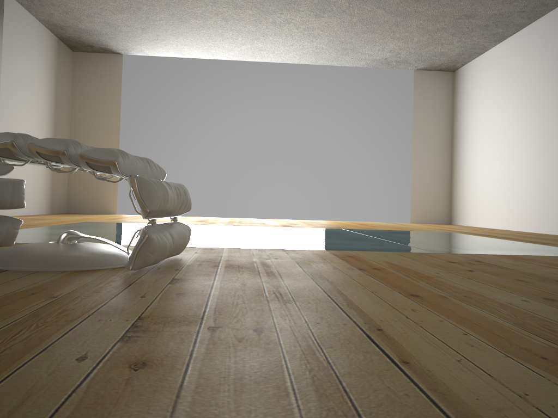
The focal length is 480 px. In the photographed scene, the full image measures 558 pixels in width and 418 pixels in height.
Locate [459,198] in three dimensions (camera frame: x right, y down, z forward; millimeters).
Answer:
(2769, 59, 7405)

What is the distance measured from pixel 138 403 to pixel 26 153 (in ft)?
4.10

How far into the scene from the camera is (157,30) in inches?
247

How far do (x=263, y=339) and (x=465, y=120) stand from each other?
7226mm

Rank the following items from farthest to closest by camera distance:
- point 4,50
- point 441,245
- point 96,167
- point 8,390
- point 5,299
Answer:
point 4,50, point 441,245, point 96,167, point 5,299, point 8,390

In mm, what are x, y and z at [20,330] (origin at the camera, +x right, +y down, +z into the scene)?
(-438, 230, 819)

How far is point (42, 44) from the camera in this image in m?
6.21

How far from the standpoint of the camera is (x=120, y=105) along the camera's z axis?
7.36m

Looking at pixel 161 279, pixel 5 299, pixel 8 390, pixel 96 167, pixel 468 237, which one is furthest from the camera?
pixel 468 237

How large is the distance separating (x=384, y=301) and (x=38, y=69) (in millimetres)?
6253

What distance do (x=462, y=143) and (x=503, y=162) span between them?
122 cm

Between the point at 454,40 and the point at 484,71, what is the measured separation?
2.62ft

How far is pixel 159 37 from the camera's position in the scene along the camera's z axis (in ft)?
21.5

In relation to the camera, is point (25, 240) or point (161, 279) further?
point (25, 240)

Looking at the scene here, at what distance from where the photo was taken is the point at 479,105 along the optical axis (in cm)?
688

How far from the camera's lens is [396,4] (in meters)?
5.25

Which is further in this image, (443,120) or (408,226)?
(443,120)

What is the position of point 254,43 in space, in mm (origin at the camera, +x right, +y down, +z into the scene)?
(-344, -2092, 6695)

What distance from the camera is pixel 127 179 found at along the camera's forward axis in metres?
1.49

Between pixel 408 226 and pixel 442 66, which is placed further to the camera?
pixel 442 66

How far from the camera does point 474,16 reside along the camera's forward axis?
5.52 meters

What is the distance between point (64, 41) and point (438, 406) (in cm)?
746

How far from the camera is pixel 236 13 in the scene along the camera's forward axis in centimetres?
565
